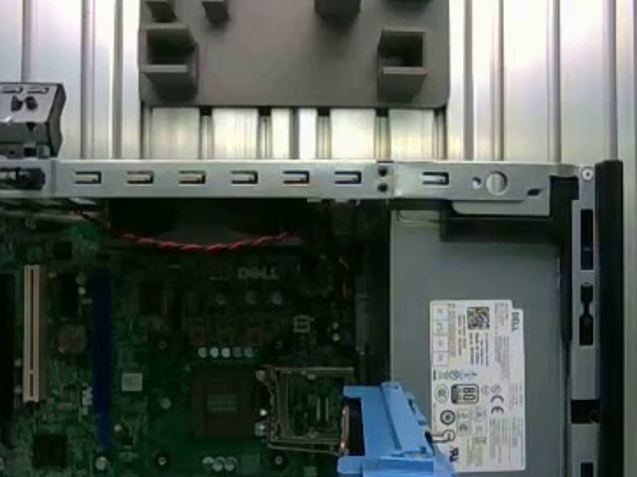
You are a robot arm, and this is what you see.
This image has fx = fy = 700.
the white label @ (476, 384) overall length: 8 centimeters
the white label @ (476, 384) width: 4 centimeters
d(the white label @ (476, 384), the motherboard @ (209, 377)): 20 centimeters
the white label @ (476, 384) camera depth: 31 centimeters
